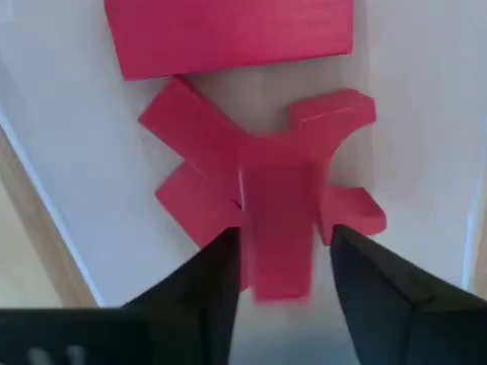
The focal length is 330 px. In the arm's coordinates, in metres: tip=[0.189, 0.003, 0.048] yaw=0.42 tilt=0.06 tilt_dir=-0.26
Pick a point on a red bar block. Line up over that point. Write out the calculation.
Red bar block: pixel (278, 233)
Going straight down, the gripper lands at: (282, 236)
Offset right in the image ~ -0.002 m
Offset up in the image ~ 0.001 m
Image right, in the arm's axes = (cos(yaw), sin(yaw)) = (cos(0.42), sin(0.42)) = (0.913, 0.408)
Image up, in the arm's axes = (-sin(yaw), cos(yaw)) = (-0.408, 0.913)
Move = offset right * image right + offset up * image up = -0.002 * (0.913, 0.408) + 0.001 * (-0.408, 0.913) = (-0.002, 0.000) m
Goal = tip + move = (0.189, 0.003) + (-0.002, 0.000) = (0.187, 0.003) m
Length of the move = sqrt((-0.002)**2 + 0.000**2) = 0.002 m
Lined up before moving (within 0.02 m)? 0.002 < 0.02, so yes
